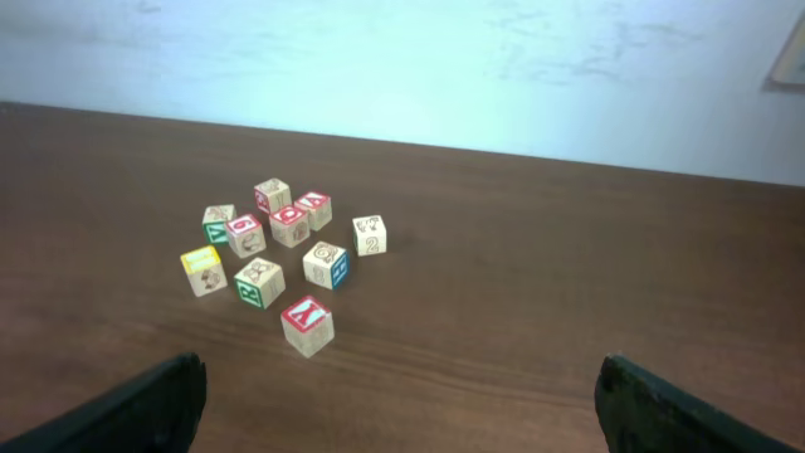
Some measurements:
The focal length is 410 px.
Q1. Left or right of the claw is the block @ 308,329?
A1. Left.

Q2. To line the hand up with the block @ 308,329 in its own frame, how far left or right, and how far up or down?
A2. 7.1 cm left; 13.3 cm down.

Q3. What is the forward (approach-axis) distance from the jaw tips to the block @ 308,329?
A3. 18.1 cm.

